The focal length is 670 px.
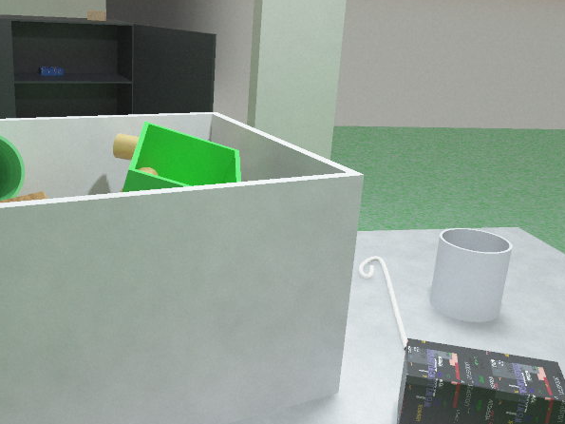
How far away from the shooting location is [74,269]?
47.2 cm

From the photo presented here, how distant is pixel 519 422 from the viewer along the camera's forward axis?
0.556 meters

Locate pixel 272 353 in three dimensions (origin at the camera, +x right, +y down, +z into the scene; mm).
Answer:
(-9, 125, 592)

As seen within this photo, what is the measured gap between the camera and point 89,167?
2.469ft

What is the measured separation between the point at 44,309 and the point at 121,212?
8.8cm

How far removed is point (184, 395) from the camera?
557 millimetres

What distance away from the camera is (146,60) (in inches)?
98.93

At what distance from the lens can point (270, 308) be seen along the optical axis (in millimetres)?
575

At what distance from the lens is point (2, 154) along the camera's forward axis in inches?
24.65

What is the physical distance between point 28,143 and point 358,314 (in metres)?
0.430

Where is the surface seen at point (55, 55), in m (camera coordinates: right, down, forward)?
(-0.916, -0.631, 2.657)

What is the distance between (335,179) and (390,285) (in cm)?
36.0

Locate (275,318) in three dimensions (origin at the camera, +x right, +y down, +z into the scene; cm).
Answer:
(-0.6, 9.3, 58.2)

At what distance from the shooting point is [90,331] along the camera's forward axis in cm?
49.3

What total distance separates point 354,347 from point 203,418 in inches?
8.76

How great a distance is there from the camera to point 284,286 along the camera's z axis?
0.576 meters
